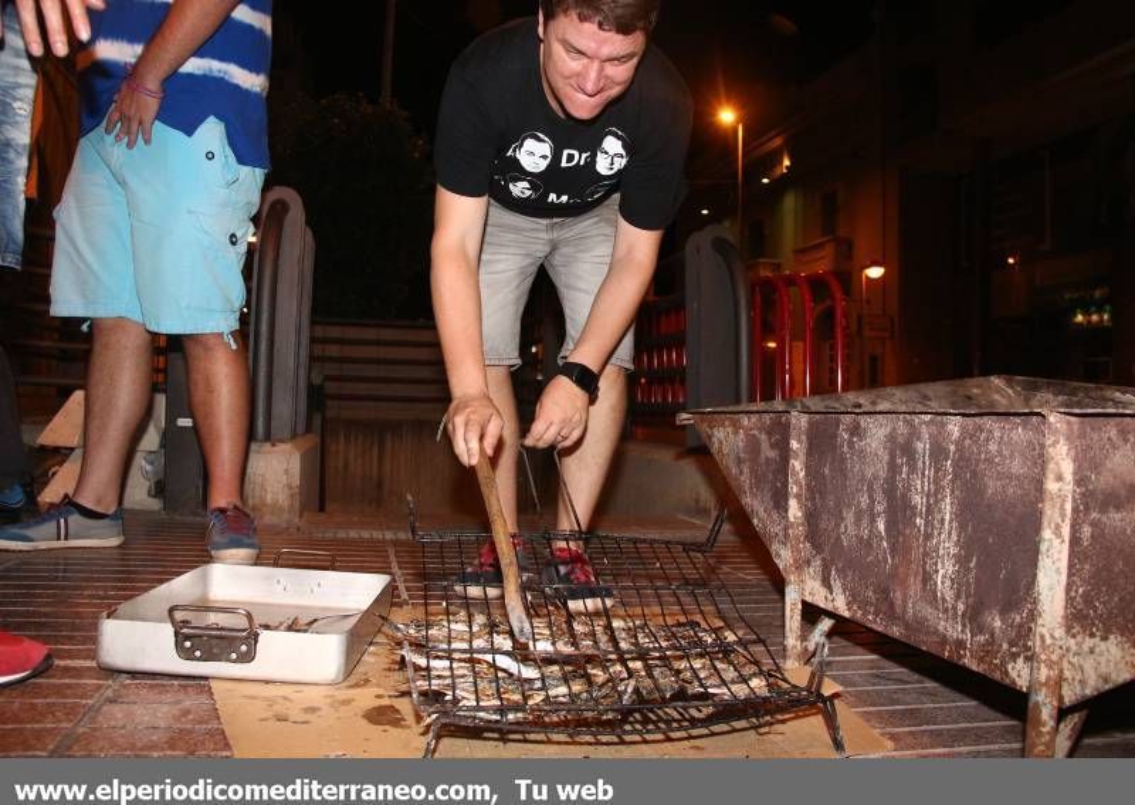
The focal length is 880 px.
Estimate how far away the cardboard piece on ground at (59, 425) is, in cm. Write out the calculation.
Opposite edges: (82, 390), (39, 446)
Physical size ≈ 36.6 cm
Apparent size = sqrt((82 - 39)^2 + (446 - 390)^2) = 71 px
Distance from the camera = focal length * physical size / apparent size = 880 * 36.6 / 71 = 453.6 cm
